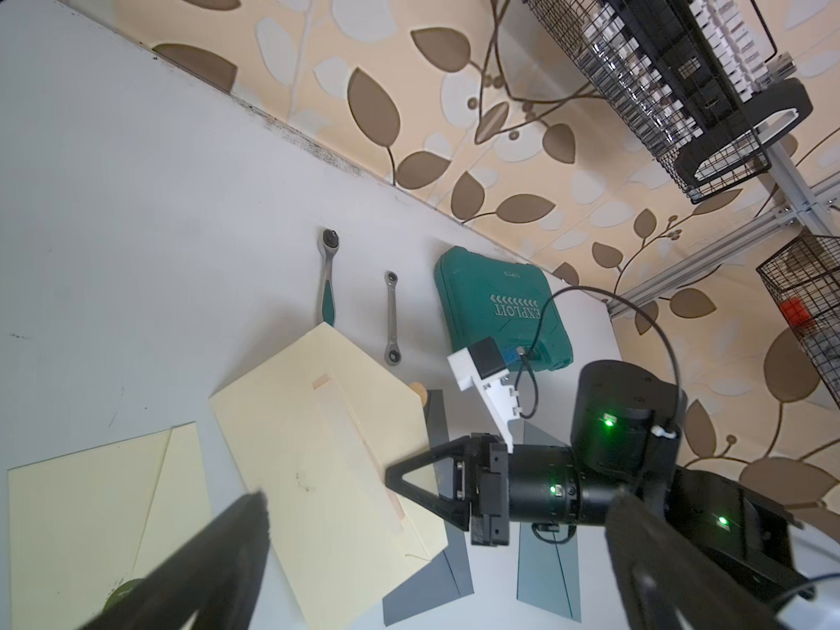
In the photo, the wrench near column 392, row 355 is found to the left of the gripper.
From the hand's current position, the cream envelope near column 109, row 506 is to the left.
The remaining forward travel before the fingers are even with the wrench near column 392, row 355 is 34 cm.
The cream envelope near column 109, row 506 sits 27 cm from the camera.
